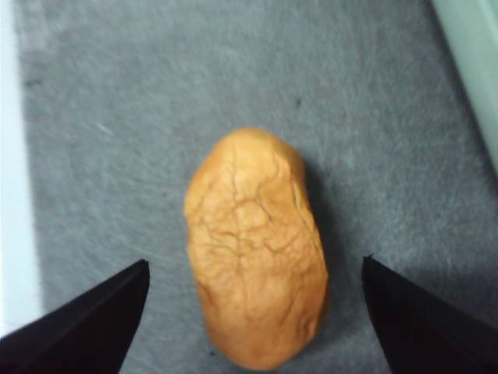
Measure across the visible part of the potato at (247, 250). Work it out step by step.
Real size: about 4.6 cm
Opposite edges: (191, 264), (319, 234)
Size in pixels = sqrt((319 - 191)^2 + (264 - 234)^2) = 131 px
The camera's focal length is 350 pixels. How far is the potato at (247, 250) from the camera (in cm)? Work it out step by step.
Distance = focal length * real size / size in pixels = 350 * 4.6 / 131 = 12.3 cm
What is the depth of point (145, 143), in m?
0.177
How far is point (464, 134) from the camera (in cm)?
16.4
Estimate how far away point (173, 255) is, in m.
0.165
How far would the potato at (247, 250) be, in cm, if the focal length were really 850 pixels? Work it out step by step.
Distance = focal length * real size / size in pixels = 850 * 4.6 / 131 = 29.8 cm
